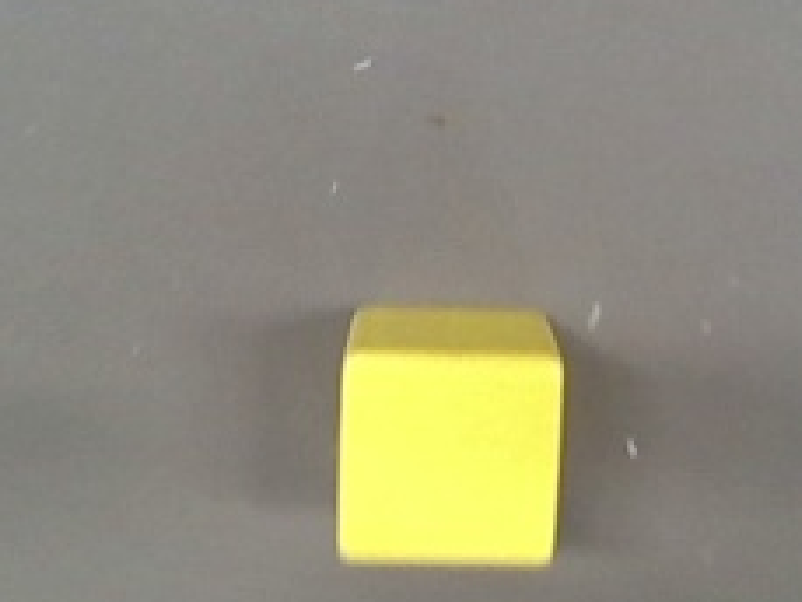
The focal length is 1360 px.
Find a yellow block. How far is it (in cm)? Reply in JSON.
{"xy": [450, 393], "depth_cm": 30.2}
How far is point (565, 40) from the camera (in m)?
0.338
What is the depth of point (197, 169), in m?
0.344
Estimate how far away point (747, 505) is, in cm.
35.9
